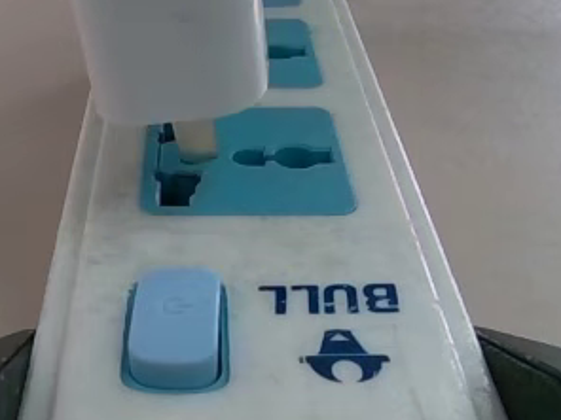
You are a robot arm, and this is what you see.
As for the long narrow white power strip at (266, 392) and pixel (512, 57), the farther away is pixel (512, 57).
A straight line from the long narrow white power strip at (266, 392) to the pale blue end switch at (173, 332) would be 1.3 centimeters long.
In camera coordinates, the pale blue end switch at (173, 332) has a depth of 8.7 centimeters.
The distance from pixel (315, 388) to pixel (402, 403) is 1.0 centimeters.
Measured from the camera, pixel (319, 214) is 11.3 centimeters away.
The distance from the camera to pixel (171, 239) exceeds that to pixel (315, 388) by 2.1 centimeters.
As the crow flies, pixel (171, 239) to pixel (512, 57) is 16.4 centimeters.
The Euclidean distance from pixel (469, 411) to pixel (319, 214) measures 3.9 centimeters.
